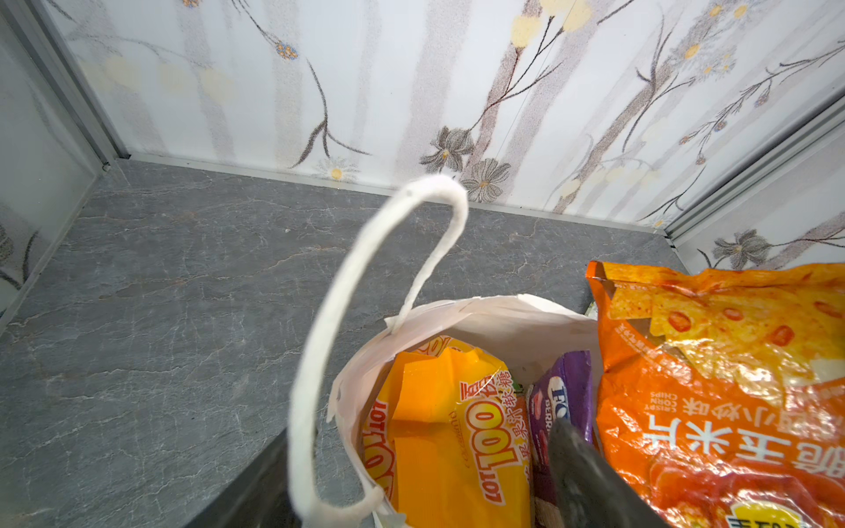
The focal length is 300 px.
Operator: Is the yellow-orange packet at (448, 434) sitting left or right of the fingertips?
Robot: right
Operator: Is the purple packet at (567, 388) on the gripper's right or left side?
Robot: right
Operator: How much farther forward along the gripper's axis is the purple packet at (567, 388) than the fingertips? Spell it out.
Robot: fifty-eight millimetres
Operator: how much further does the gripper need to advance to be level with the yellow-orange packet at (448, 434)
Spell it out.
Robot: sixty-four millimetres
